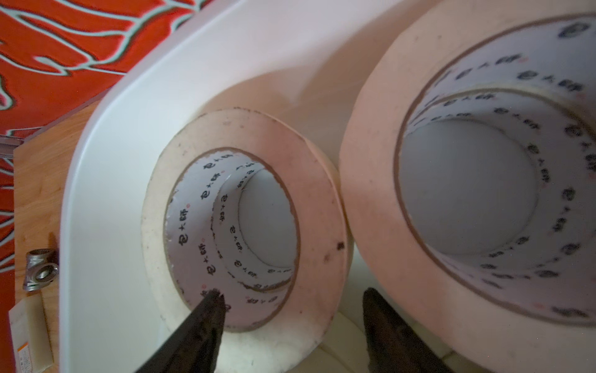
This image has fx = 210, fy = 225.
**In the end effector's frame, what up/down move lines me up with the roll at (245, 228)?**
2.5cm down.

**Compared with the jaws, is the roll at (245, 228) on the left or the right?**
Left.

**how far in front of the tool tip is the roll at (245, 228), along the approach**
About 8.1cm.

